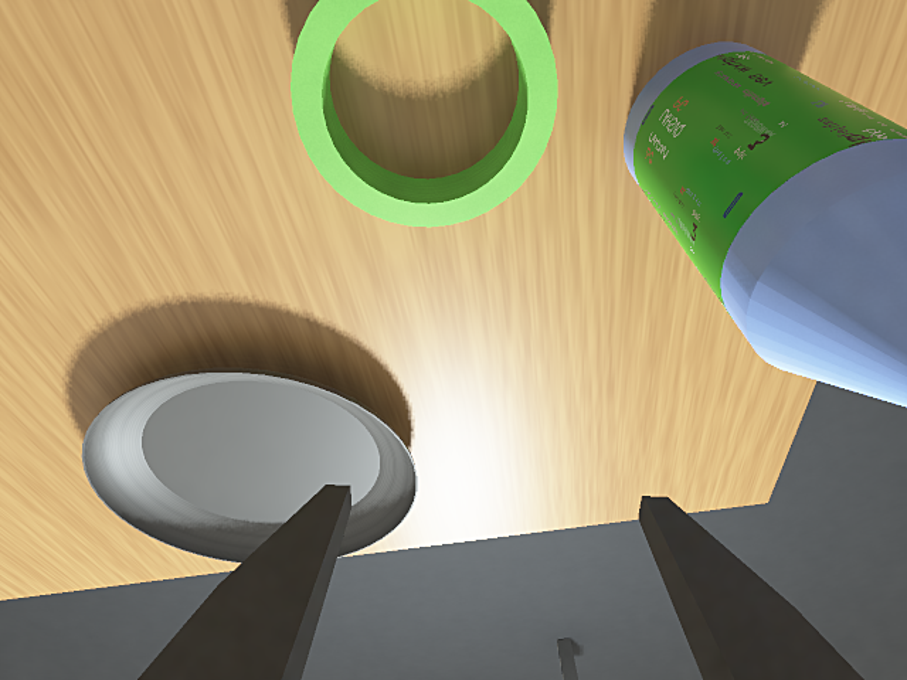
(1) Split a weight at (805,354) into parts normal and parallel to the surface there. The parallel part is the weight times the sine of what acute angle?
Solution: 59°.
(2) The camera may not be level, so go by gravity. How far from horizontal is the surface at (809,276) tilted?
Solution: 59°.
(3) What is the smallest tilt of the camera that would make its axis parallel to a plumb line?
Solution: 41°.
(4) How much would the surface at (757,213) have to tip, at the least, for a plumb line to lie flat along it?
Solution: 1°.
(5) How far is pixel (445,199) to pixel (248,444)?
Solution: 219 mm.
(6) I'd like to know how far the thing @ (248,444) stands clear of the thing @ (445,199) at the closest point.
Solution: 110 mm.
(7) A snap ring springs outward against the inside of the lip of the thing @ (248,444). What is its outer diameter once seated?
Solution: 202 mm.
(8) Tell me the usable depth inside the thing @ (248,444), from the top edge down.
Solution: 20 mm.
